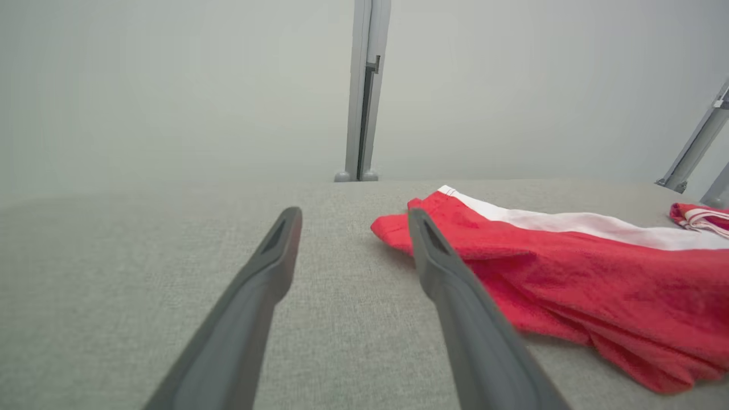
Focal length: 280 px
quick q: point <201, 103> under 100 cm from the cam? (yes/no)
yes

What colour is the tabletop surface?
Light grey

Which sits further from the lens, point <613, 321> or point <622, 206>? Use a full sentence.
Ranking point <622, 206> and point <613, 321> by depth, the farther comes out as point <622, 206>.

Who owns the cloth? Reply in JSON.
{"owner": null, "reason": "The photo can't show who owns the cloth."}

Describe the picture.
A gripper's two grey fingers reach over a grey surface with a crumpled red and white cloth on the right, another piece of cloth at the right edge, and metal posts against a pale background.

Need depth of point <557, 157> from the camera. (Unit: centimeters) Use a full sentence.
The range from the camera to point <557, 157> is 75.1 cm.

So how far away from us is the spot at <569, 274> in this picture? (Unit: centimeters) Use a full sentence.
In this image, the depth of the spot at <569, 274> is roughly 18.5 cm.

